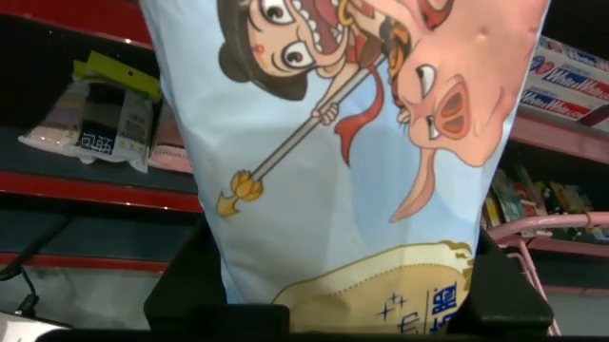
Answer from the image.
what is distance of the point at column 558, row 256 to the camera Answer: About 124.2 cm.
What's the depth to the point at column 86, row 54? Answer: Estimated at 68.8 cm.
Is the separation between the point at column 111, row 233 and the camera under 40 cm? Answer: No
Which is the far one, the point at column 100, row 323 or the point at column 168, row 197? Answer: The point at column 100, row 323 is the more distant one.
